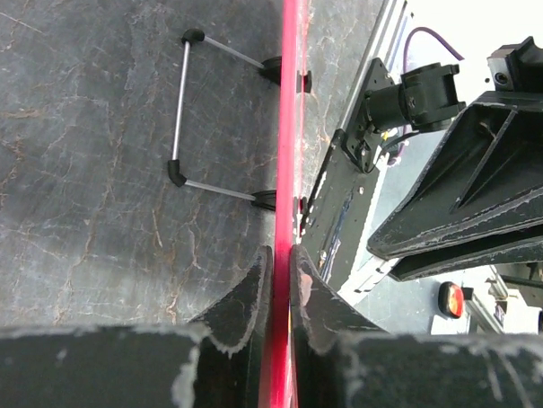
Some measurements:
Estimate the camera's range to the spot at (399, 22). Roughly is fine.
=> Around 0.72 m
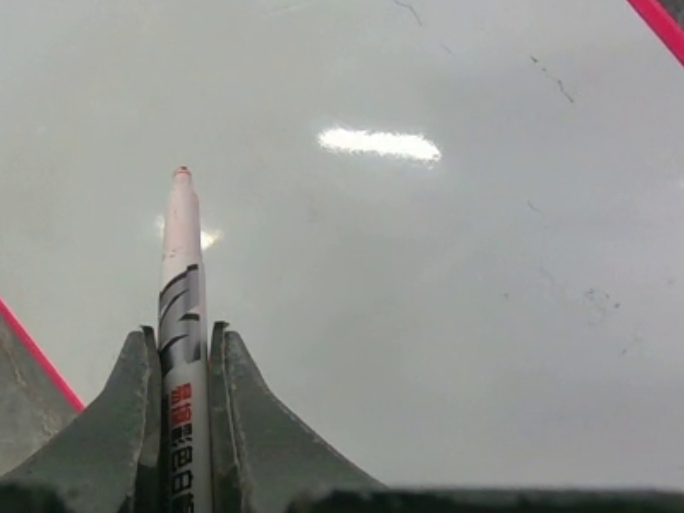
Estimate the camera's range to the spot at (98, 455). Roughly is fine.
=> Around 0.08 m
